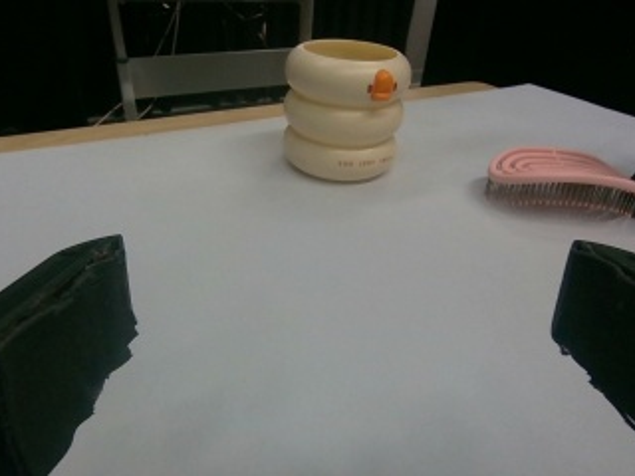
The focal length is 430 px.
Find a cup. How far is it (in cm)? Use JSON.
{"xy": [346, 74], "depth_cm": 31.7}
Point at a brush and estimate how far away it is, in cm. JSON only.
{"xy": [538, 175], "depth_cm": 33.6}
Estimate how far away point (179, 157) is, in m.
0.393
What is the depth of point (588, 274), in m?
0.082
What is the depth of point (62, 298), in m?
0.068
